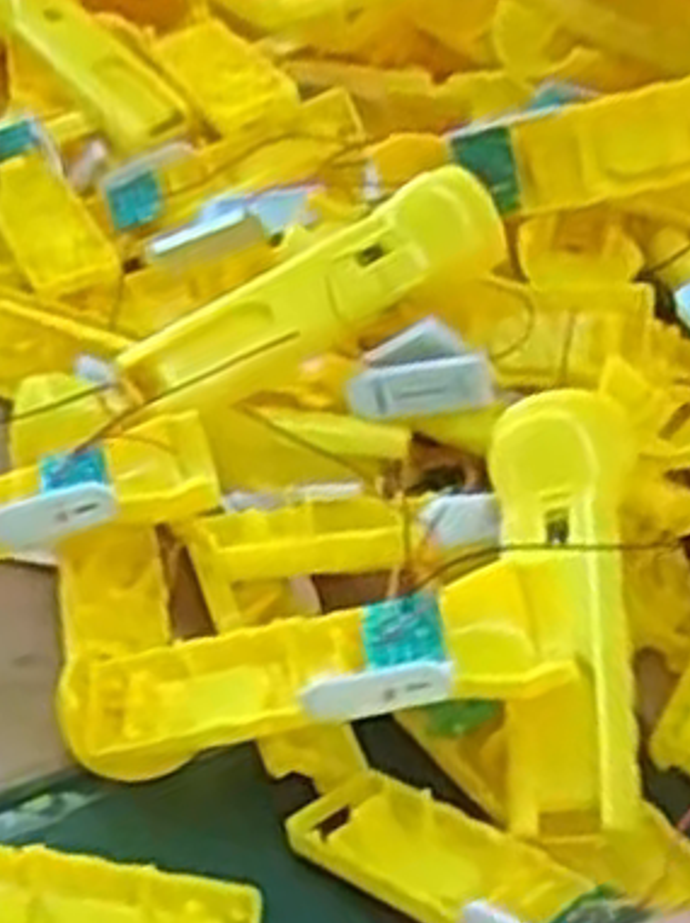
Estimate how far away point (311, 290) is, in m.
0.628
